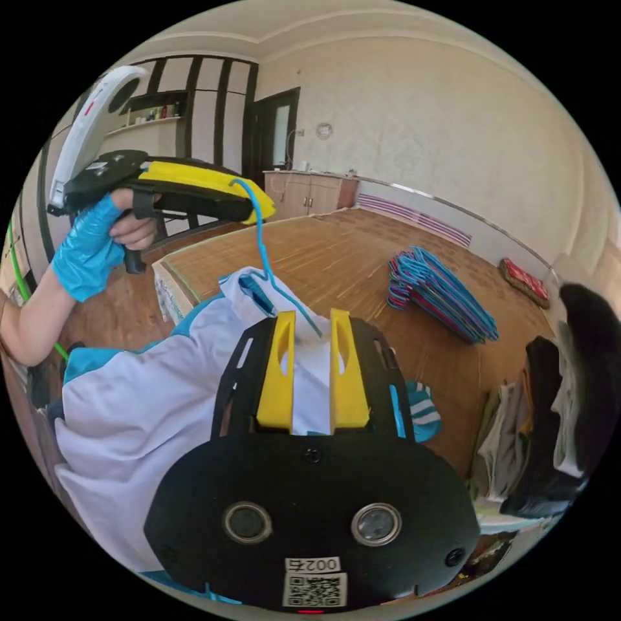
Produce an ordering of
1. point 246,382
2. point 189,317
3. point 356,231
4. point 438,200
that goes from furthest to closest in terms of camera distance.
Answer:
point 438,200 → point 356,231 → point 189,317 → point 246,382

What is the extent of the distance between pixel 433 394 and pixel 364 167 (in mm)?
2299

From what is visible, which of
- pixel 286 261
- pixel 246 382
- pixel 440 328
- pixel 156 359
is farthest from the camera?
pixel 286 261

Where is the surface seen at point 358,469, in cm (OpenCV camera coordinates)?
(1.3, 4.5, 4.0)

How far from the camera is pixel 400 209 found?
64.62 inches

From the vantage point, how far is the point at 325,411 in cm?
26.4

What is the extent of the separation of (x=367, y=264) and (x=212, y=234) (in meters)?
2.75

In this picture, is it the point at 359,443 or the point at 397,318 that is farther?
the point at 397,318

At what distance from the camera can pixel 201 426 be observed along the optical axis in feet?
0.71

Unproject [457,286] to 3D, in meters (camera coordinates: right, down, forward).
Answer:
(0.476, -0.087, 0.479)

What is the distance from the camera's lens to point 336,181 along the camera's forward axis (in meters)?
1.55

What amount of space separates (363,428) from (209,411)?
29.1 centimetres

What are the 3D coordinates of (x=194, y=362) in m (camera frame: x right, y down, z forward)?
(-0.229, 0.096, 0.297)

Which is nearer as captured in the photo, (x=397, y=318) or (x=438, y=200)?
(x=397, y=318)

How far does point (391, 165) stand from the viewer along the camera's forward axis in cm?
145.8

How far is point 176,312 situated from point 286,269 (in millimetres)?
397

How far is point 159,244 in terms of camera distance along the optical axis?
2.06 m

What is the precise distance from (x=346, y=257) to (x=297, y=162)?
92.52 inches

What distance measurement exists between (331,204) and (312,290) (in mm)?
1610

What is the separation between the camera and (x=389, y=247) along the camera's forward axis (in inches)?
37.63

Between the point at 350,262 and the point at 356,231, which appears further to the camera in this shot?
the point at 356,231

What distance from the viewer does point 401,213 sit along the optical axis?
1.65 meters

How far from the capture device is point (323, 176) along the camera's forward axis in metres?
1.59
